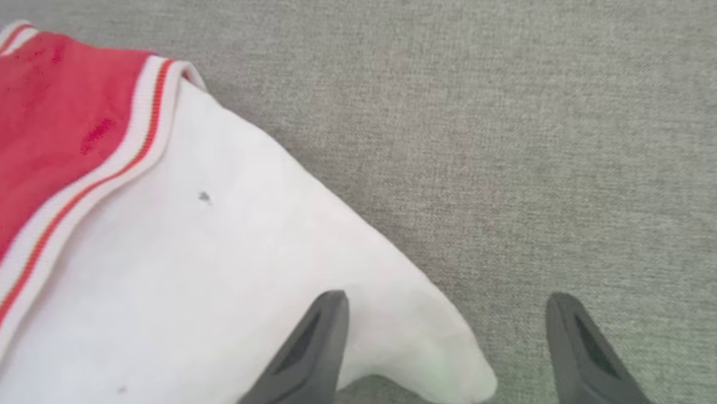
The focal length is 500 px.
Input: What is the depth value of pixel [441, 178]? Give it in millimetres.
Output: 153 millimetres or so.
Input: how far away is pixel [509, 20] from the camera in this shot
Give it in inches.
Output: Maybe 7 inches.
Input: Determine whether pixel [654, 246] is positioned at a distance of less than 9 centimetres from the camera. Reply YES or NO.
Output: NO
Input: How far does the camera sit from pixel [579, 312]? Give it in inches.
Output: About 4 inches.
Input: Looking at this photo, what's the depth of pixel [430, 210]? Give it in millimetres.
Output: The camera is 150 millimetres from pixel [430, 210].
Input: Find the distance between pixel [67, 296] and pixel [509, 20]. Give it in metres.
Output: It's about 0.16 metres.
